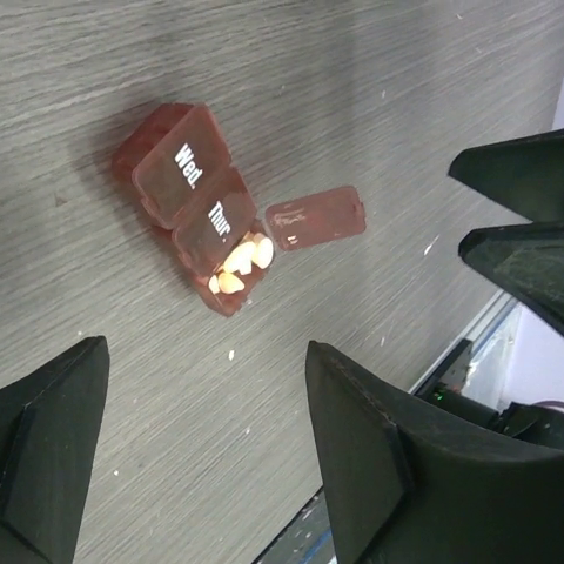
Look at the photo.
How big is the sideways gap from the hand to the lid @ <319, 217>, and which way?
[A] left: 4.7cm [B] right: 4.7cm
[B]
how far forward must the claw go to be level with the lid @ <319, 217>
[A] 7.5cm [B] 4.0cm
[A]
